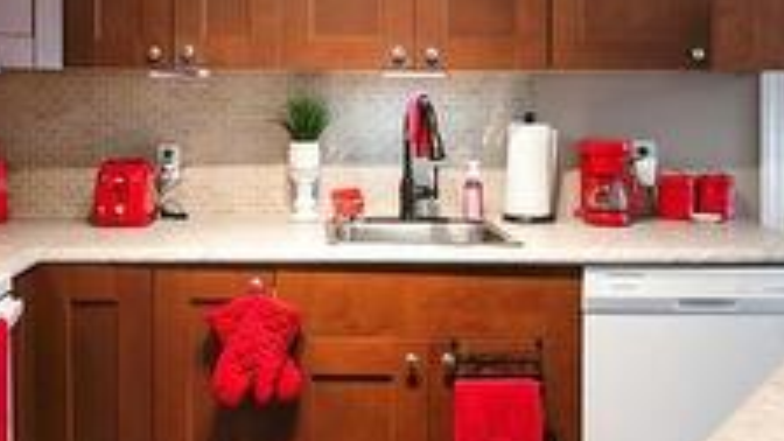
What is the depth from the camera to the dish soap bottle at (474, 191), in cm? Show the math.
Edges: (472, 160), (472, 222)
Actual span parallel to the image plane ≈ 19.3 cm
Span in pixels = 222 - 160 = 62 px
Focal length ≈ 920 px
Depth = focal length × actual span / span in pixels = 920 × 19.3 / 62 = 286.4 cm
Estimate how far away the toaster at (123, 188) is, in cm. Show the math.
Edges: (125, 157), (125, 228)
Actual span parallel to the image plane ≈ 21.1 cm
Span in pixels = 228 - 157 = 71 px
Depth = focal length × actual span / span in pixels = 920 × 21.1 / 71 = 273.4 cm
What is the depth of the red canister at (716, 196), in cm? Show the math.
Edges: (714, 170), (715, 222)
Actual span parallel to the image plane ≈ 16.0 cm
Span in pixels = √((715 - 714)² + (222 - 170)²) = 52 px
Depth = focal length × actual span / span in pixels = 920 × 16.0 / 52 = 283.1 cm
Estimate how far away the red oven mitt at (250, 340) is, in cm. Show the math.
Edges: (257, 287), (257, 406)
Actual span parallel to the image plane ≈ 29.1 cm
Span in pixels = 406 - 287 = 119 px
Depth = focal length × actual span / span in pixels = 920 × 29.1 / 119 = 225.0 cm
